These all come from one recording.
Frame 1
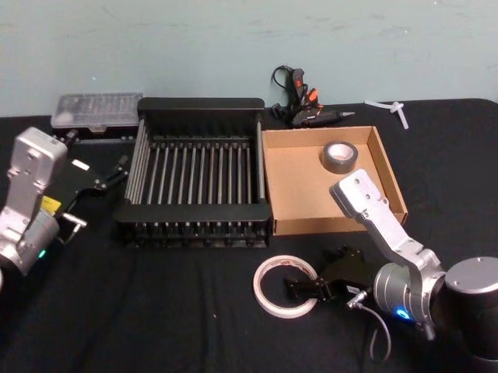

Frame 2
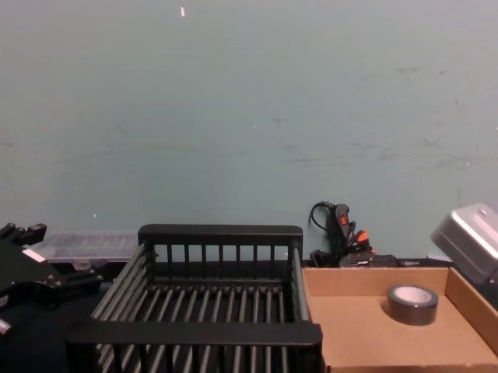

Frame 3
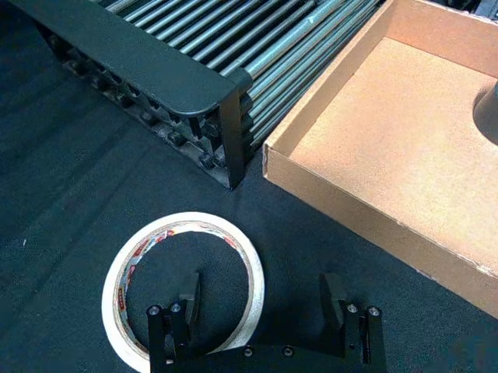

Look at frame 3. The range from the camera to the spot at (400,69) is 11 in.
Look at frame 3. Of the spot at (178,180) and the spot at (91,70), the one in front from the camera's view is the spot at (178,180).
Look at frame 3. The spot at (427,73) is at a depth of 10 in.
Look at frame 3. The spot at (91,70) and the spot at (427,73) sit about 12 in from each other.
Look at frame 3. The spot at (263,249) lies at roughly 8 in from the camera.
